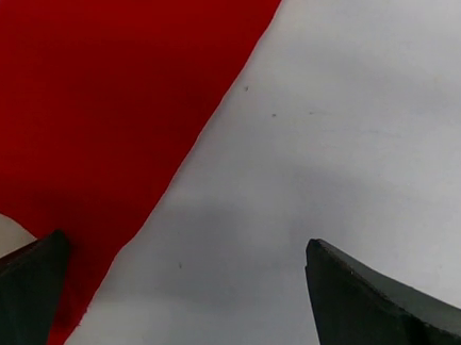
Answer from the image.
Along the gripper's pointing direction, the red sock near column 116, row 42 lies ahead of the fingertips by 5 cm.
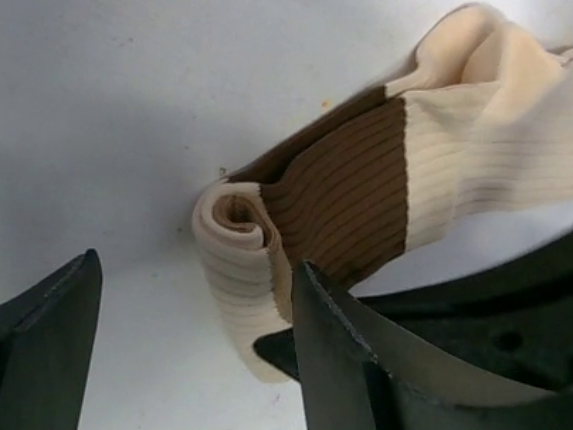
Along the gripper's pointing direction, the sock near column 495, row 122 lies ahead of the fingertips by 8 cm.
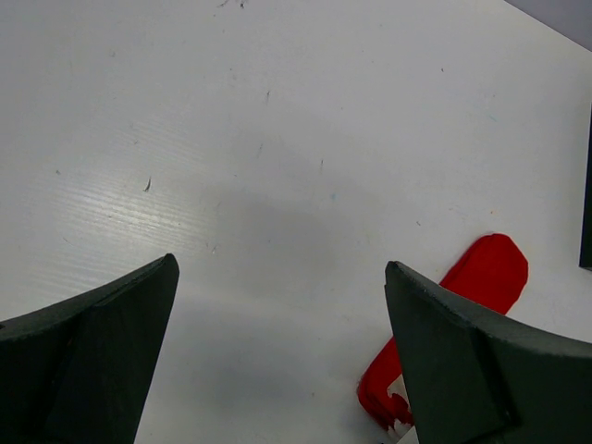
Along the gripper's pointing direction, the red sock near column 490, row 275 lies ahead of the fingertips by 14 cm.
